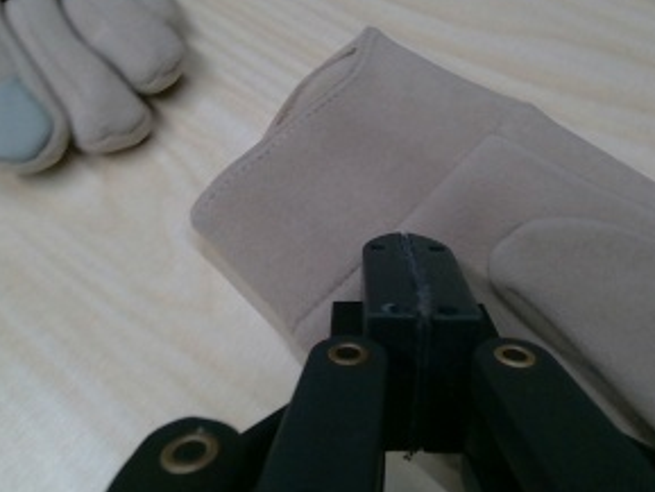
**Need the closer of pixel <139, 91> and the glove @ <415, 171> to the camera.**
The glove @ <415, 171>, it seems.

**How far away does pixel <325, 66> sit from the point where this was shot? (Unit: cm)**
I'd estimate 15.8 cm.

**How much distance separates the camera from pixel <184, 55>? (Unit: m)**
The depth is 0.156 m.

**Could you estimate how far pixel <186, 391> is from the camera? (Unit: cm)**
11.6 cm from the camera.

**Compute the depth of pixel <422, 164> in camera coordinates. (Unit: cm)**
Depth: 12.6 cm.

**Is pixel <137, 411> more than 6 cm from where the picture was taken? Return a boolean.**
True

